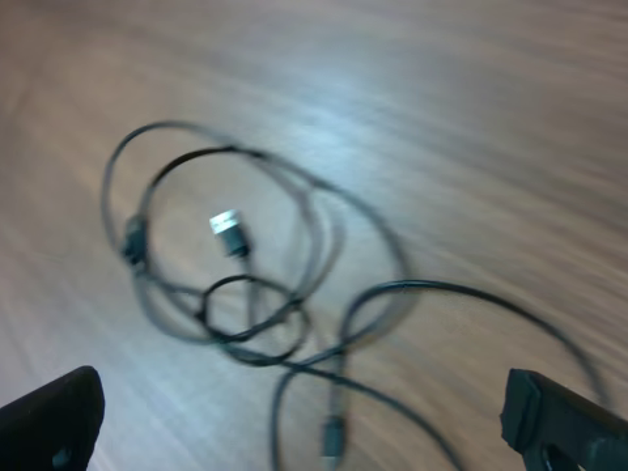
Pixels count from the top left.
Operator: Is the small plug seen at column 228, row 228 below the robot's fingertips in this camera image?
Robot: no
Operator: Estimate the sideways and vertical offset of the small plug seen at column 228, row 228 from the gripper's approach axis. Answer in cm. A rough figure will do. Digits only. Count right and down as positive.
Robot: [-5, 4]
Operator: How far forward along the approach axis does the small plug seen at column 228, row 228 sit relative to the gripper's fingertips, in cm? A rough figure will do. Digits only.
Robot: 18
